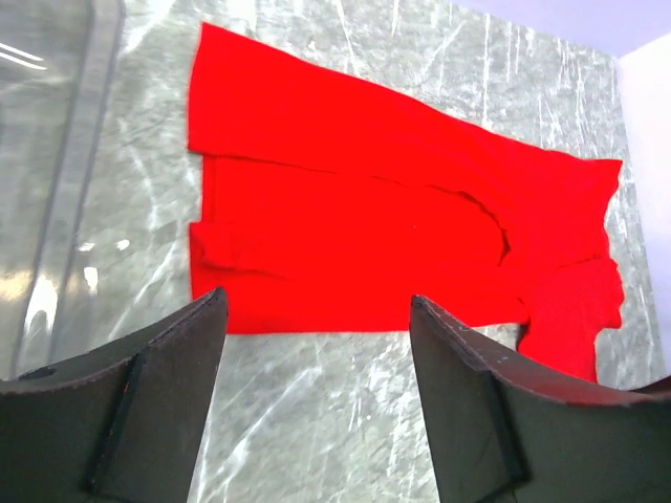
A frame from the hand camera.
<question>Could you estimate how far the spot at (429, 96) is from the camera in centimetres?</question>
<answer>46.2</answer>
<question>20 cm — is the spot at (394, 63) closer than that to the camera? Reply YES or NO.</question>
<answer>NO.</answer>
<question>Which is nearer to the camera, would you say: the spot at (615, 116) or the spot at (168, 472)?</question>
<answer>spot at (168, 472)</answer>
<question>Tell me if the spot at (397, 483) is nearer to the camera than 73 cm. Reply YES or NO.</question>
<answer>YES.</answer>
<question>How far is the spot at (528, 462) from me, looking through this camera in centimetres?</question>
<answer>6.2</answer>
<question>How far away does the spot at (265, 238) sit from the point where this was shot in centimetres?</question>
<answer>34.0</answer>
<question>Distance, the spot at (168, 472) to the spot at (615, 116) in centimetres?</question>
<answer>82.5</answer>
